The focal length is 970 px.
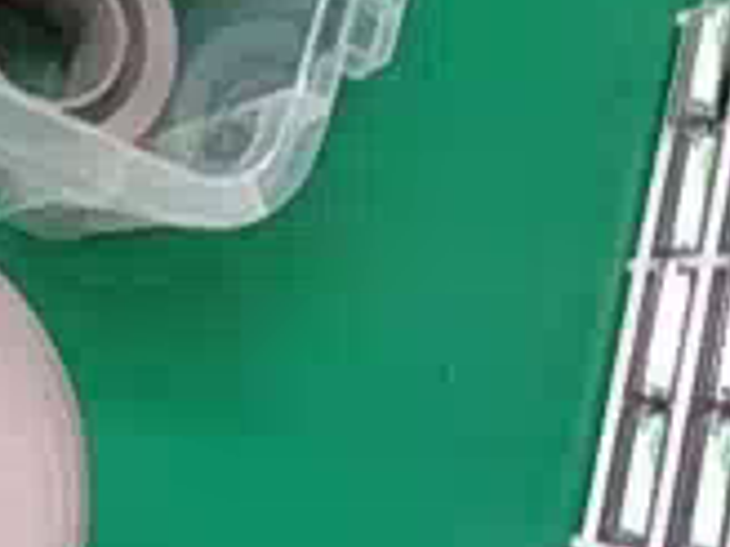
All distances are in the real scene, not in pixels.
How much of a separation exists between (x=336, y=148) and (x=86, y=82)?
0.141 metres

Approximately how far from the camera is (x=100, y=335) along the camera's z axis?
384mm

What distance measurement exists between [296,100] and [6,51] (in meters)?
0.146

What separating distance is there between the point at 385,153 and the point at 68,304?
178 millimetres

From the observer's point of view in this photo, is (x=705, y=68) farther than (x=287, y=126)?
Yes

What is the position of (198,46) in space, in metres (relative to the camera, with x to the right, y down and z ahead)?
(-0.062, -0.083, 0.347)

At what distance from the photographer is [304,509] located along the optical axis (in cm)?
44.0

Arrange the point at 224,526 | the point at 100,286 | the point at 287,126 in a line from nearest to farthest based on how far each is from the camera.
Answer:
the point at 287,126 → the point at 100,286 → the point at 224,526

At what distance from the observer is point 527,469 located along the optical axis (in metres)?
0.524

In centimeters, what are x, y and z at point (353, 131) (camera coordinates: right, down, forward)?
(-0.7, -6.9, 46.7)

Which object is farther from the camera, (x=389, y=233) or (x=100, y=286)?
(x=389, y=233)

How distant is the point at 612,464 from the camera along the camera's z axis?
536 millimetres

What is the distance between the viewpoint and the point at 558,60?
21.74 inches

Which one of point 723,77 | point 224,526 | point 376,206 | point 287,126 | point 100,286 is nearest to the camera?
point 287,126

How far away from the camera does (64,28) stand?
36.3cm

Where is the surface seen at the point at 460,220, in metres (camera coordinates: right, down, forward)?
(0.047, -0.028, 0.504)

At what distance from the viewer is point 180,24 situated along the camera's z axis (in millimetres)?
364

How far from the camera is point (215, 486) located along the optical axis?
1.355 ft

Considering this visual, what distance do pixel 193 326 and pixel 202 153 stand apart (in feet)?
0.386

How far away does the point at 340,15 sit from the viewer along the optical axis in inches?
11.56

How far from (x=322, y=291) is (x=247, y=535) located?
0.381ft

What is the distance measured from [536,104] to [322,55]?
0.903ft

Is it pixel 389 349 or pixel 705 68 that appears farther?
pixel 705 68
